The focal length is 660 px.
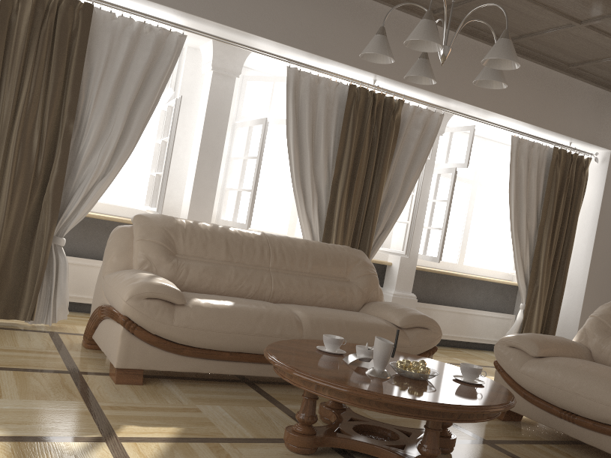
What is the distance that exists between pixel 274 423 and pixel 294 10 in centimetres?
316

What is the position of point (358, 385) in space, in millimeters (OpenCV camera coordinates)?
(209, 615, 2590)

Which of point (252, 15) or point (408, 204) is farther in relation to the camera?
point (408, 204)

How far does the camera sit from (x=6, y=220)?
170 inches

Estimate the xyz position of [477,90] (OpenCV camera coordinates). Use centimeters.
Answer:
(151, -122, 587)

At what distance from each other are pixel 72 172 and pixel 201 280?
1.29 metres

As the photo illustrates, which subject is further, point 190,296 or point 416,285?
point 416,285

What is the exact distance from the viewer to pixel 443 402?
2545mm

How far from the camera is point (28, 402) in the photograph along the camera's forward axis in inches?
115

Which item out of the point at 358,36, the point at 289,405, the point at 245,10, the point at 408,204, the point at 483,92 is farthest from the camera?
the point at 408,204

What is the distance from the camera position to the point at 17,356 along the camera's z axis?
3658 millimetres

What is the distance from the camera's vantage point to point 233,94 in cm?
581

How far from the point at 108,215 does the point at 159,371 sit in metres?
1.97

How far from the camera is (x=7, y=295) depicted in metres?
4.43

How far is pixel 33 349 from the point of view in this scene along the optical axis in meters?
3.86

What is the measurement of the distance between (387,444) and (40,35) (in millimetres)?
3340

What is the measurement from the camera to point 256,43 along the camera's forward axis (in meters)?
5.11

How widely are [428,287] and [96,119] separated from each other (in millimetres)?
3831

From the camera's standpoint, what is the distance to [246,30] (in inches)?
192

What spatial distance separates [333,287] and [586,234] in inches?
139

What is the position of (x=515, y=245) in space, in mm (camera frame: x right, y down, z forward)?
(2054, 162, 6477)

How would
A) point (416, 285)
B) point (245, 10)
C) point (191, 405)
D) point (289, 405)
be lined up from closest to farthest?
point (191, 405) → point (289, 405) → point (245, 10) → point (416, 285)

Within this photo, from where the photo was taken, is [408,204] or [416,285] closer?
[408,204]
